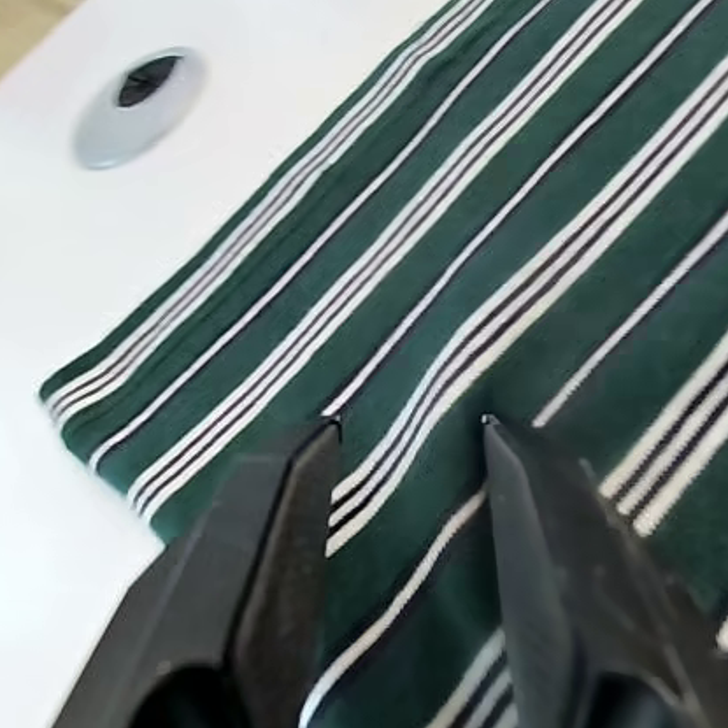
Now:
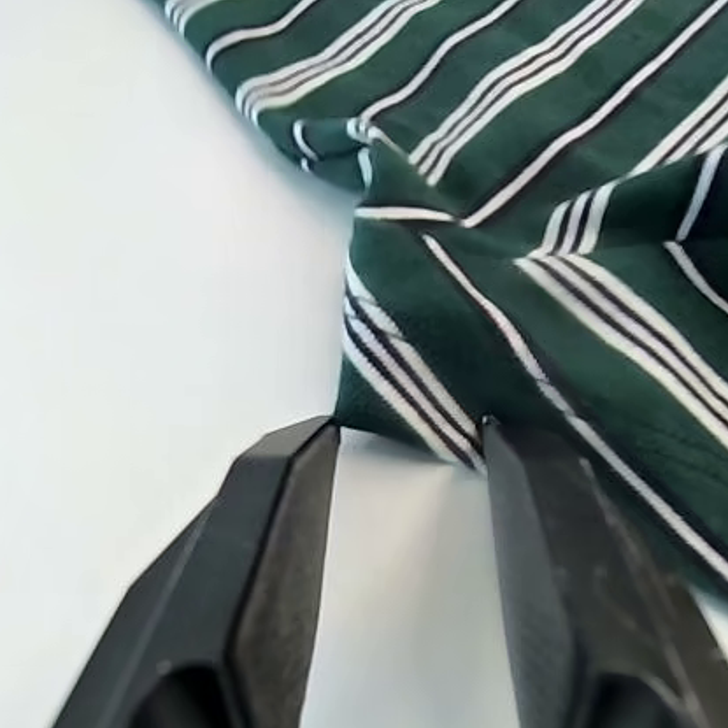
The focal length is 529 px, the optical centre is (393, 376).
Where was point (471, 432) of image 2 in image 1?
moved
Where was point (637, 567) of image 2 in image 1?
on the gripper
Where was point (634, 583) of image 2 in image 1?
on the gripper
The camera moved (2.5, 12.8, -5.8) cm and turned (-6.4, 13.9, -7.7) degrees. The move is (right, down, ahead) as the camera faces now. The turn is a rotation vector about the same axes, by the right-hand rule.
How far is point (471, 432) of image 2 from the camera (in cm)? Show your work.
In image 1: it moved, so can't triangulate
Depth ~ 9.8 cm
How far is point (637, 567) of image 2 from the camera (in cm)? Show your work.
In image 1: it moves with the camera, so can't triangulate
Depth ~ 6.0 cm
